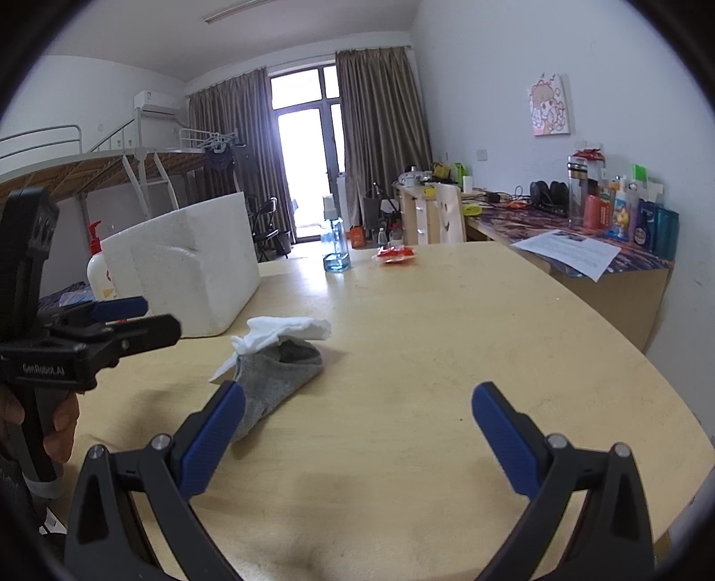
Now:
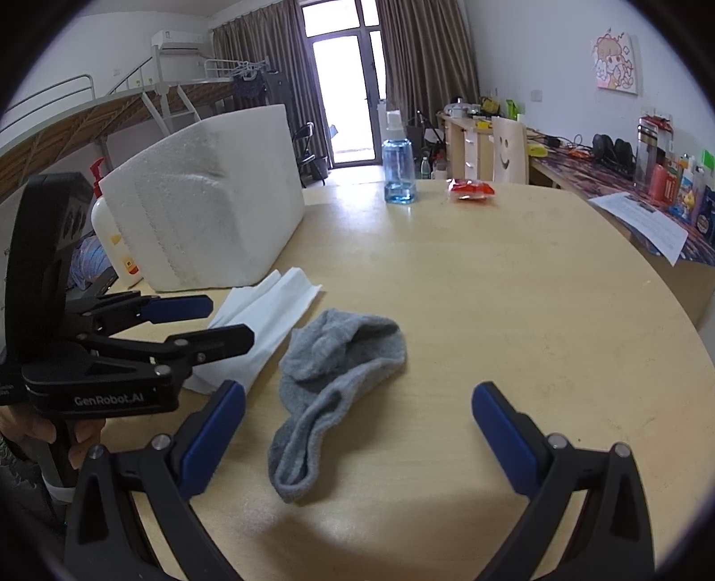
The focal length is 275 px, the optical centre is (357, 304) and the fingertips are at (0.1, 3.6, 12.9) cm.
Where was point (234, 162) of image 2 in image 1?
[206, 240]
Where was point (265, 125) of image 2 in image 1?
[229, 211]
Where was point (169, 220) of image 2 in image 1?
[156, 281]
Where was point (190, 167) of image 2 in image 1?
[174, 242]
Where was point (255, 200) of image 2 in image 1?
[220, 270]
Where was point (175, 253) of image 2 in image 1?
[159, 308]
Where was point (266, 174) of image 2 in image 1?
[228, 250]
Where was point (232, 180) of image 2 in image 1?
[204, 254]
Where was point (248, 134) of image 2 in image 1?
[217, 219]
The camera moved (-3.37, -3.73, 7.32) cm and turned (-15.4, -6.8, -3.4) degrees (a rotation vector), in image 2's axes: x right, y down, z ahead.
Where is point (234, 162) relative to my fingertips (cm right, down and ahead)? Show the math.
Same point in image 1: (206, 240)
Lens distortion: too large to triangulate
Depth by eye ~ 19.0 cm
Right of the camera ~ -10.3 cm
Down from the camera ~ -11.9 cm
From the fingertips = (right, down, depth) - fingertips = (-10.3, -11.9, 19.0) - (0.1, 3.6, 12.9) = (-10.4, -15.5, 6.1) cm
Between the fingers? no
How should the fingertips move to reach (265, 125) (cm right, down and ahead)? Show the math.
Same point in image 1: (229, 211)
Lens distortion: too large to triangulate
Depth by eye ~ 23.0 cm
Right of the camera ~ -9.7 cm
Down from the camera ~ -18.7 cm
From the fingertips = (right, down, depth) - fingertips = (-9.7, -18.7, 23.0) - (0.1, 3.6, 12.9) = (-9.8, -22.3, 10.1) cm
Between the fingers? no
